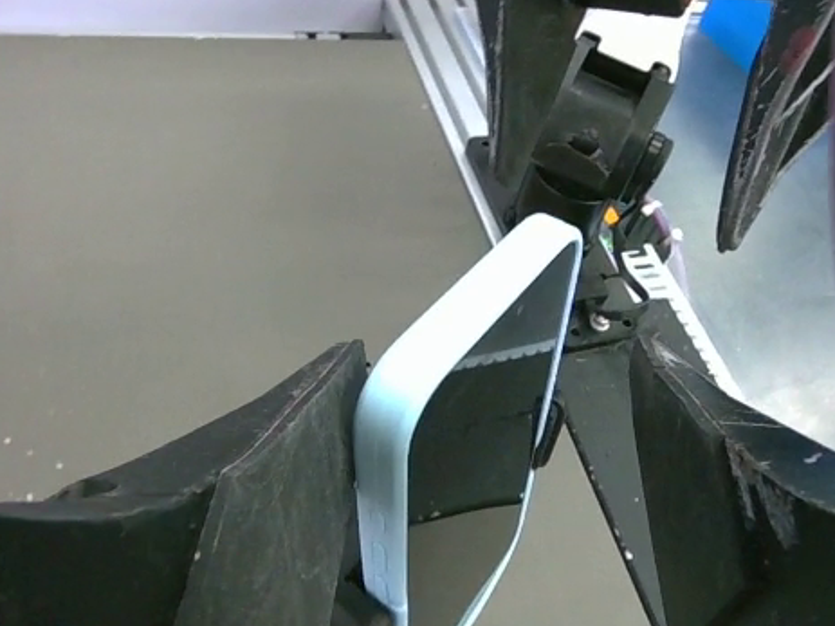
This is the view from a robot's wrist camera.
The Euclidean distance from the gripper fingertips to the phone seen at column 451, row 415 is 1.5 centimetres.
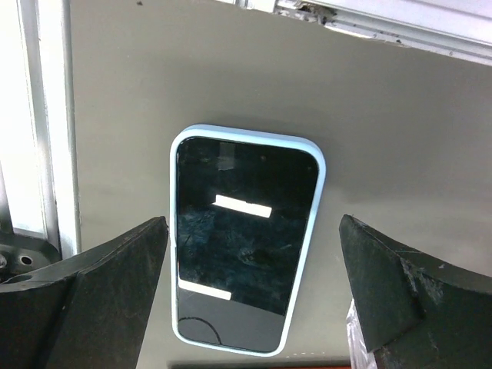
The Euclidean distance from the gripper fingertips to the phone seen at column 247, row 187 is 1.8 centimetres.
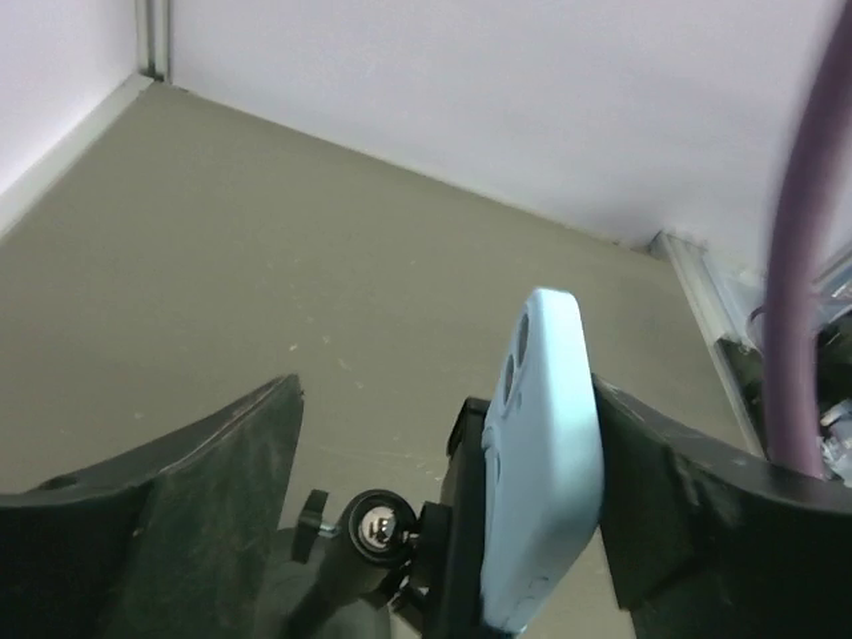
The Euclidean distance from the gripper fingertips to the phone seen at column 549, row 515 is 5.6 centimetres.
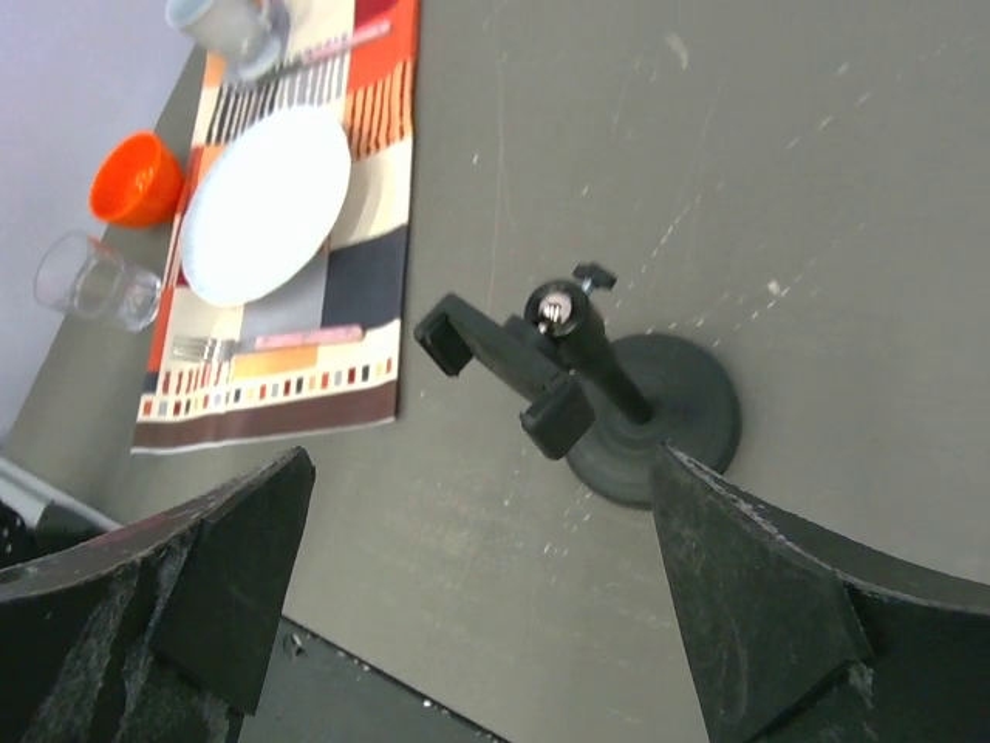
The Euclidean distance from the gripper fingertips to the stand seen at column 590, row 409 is 8.4 centimetres.
